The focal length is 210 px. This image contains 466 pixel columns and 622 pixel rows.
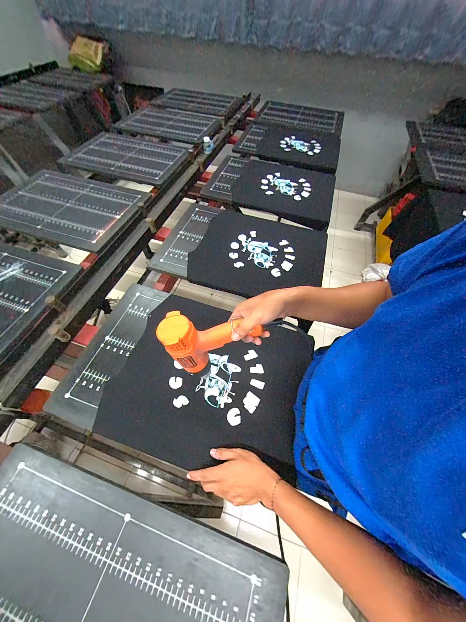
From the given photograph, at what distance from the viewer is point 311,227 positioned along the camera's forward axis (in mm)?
902

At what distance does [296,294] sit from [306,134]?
85.37 inches

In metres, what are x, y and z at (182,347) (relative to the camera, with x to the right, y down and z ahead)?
(-0.089, 0.064, 0.362)

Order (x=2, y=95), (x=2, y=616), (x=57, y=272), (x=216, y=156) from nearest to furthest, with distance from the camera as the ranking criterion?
(x=2, y=616), (x=57, y=272), (x=216, y=156), (x=2, y=95)

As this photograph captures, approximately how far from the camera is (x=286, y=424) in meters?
0.472

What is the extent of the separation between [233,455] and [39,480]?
39.6 centimetres

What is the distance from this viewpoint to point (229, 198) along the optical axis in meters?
1.065

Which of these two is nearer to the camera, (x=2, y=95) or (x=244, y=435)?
(x=244, y=435)

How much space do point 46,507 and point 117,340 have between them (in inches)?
13.72

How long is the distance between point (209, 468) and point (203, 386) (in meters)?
0.169

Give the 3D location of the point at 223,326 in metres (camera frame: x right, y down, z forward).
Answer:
(-0.017, 0.030, 0.386)

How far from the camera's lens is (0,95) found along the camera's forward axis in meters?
1.480

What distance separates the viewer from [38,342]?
581mm

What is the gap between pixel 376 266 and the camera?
1807mm

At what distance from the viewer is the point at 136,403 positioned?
506mm

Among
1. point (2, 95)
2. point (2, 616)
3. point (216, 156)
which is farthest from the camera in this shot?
point (2, 95)

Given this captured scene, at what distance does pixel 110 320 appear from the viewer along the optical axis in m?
0.617

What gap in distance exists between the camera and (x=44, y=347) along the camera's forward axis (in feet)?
1.888

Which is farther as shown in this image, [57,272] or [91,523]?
[57,272]

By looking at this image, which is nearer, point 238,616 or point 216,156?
point 238,616

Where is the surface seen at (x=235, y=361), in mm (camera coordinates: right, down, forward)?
(7, 137, 564)

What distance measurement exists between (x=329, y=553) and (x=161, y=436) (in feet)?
1.149

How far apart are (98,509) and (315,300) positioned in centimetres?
57.6
